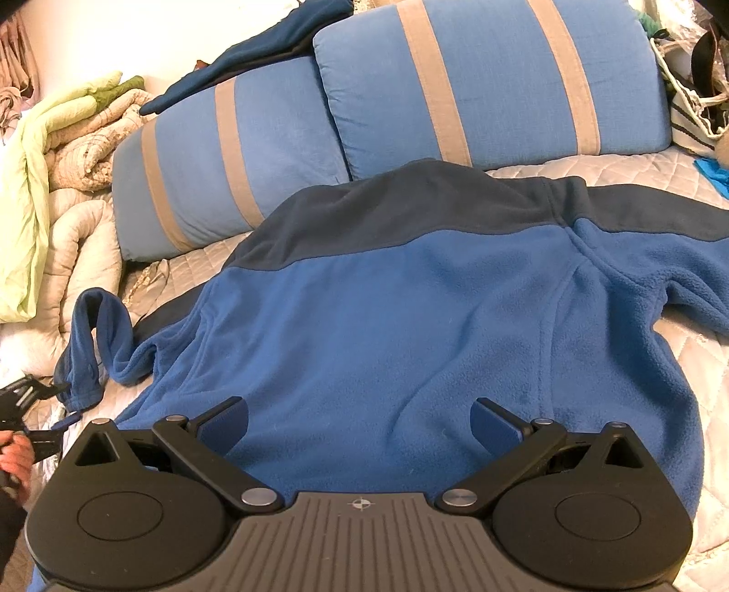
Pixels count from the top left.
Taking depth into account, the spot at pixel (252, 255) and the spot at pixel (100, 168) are 61 centimeters apart.
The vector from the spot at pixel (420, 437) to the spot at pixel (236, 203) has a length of 55 centimeters.
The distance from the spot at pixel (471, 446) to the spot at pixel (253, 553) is 15 centimeters.
